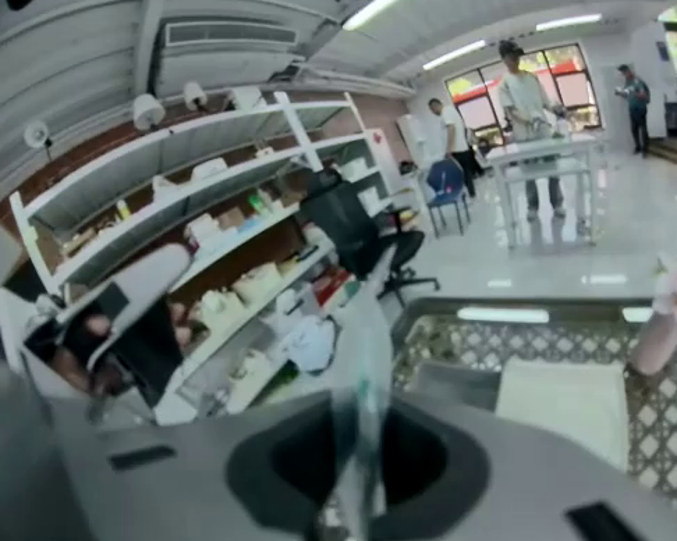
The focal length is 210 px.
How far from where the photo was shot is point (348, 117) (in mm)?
3246

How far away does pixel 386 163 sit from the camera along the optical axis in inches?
105.35

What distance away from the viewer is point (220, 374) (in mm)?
1592

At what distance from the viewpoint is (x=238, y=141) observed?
6.024ft

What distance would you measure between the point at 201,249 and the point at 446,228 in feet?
8.554

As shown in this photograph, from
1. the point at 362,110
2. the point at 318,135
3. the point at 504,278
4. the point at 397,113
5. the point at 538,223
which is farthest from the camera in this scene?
the point at 397,113

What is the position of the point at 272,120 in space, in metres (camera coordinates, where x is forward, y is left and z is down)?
(1.773, 0.659, -1.447)

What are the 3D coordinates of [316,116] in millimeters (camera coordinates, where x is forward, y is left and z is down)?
(2187, 287, -1822)

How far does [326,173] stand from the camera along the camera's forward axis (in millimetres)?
1600

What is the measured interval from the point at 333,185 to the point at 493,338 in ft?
5.250

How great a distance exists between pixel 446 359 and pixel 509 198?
217.6 centimetres

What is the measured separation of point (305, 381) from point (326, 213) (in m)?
1.255

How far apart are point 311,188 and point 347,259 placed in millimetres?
650

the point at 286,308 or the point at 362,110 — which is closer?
the point at 286,308

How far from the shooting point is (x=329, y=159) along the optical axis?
2.780 metres

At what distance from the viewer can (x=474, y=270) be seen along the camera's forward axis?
5.118ft

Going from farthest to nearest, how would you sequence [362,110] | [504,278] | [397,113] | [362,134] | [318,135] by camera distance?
[397,113]
[362,110]
[318,135]
[362,134]
[504,278]

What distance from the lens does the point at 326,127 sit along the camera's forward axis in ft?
9.438

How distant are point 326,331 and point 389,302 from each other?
63.6 centimetres

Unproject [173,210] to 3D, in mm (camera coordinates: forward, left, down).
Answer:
(1273, 1164, -431)

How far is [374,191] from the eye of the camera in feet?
7.933

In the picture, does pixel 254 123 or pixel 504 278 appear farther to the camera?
pixel 254 123

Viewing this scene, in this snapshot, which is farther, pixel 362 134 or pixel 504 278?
pixel 362 134
